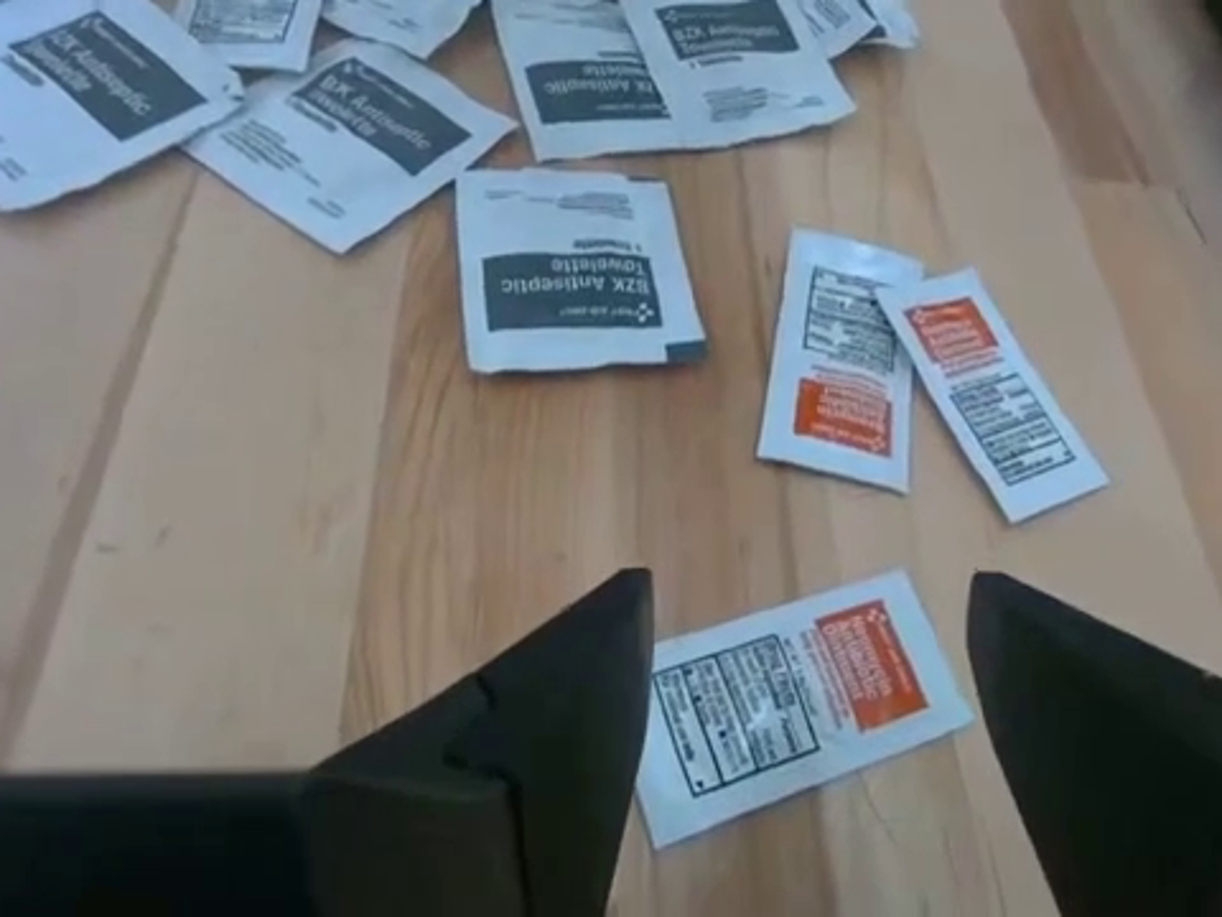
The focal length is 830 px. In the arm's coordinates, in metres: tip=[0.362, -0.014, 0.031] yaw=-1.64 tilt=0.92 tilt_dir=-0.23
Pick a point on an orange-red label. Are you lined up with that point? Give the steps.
Orange-red label: pixel (861, 638)
Going straight down, the gripper lands at: (740, 692)
Gap right in the image ~ 0.023 m
Gap up in the image ~ 0.012 m
Image right, in the arm's axes = (cos(yaw), sin(yaw)) = (cos(-1.64), sin(-1.64)) = (-0.069, -0.998)
Image up, in the arm's axes = (-sin(yaw), cos(yaw)) = (0.998, -0.069)
Move = gap right * image right + gap up * image up = 0.023 * (-0.069, -0.998) + 0.012 * (0.998, -0.069) = (0.010, -0.024) m
New position = tip + move = (0.362, -0.014) + (0.010, -0.024) = (0.372, -0.038) m
Length of the move = sqrt(0.010**2 + (-0.024)**2) = 0.026 m
Lined up (within 0.02 m)? 0.026 >= 0.02, so no
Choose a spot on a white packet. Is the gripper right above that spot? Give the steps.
White packet: pixel (810, 689)
Going straight down, the gripper lands at: (740, 692)
Gap right in the image ~ 0.013 m
Gap up in the image ~ 0.001 m
Image right, in the arm's axes = (cos(yaw), sin(yaw)) = (cos(-1.64), sin(-1.64)) = (-0.069, -0.998)
Image up, in the arm's axes = (-sin(yaw), cos(yaw)) = (0.998, -0.069)
Move = gap right * image right + gap up * image up = 0.013 * (-0.069, -0.998) + 0.001 * (0.998, -0.069) = (0.000, -0.013) m
New position = tip + move = (0.362, -0.014) + (0.000, -0.013) = (0.362, -0.027) m
Length of the move = sqrt(0.000**2 + (-0.013)**2) = 0.013 m
Lined up (within 0.02 m)? 0.013 < 0.02, so yes
